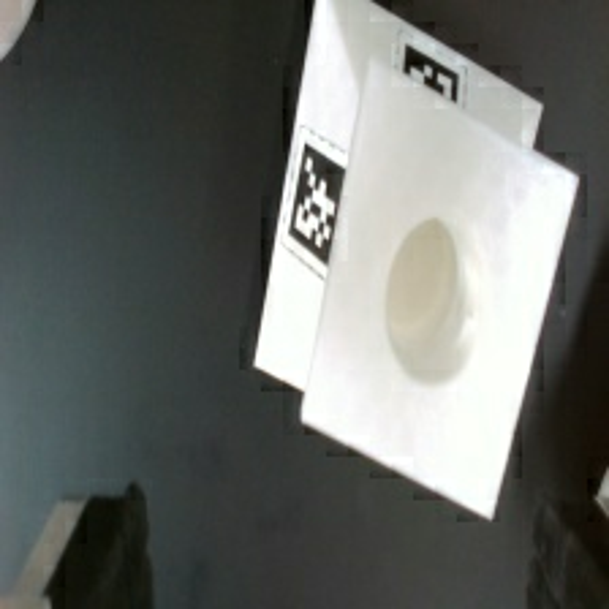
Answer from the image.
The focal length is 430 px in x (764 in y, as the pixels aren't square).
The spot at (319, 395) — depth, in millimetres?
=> 111 millimetres
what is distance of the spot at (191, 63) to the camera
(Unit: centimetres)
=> 16.3 centimetres
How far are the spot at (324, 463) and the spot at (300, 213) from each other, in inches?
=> 2.6 inches
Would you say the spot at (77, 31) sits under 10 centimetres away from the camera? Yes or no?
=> no
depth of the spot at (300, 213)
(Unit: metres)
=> 0.156 metres
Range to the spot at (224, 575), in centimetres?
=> 19.2 centimetres
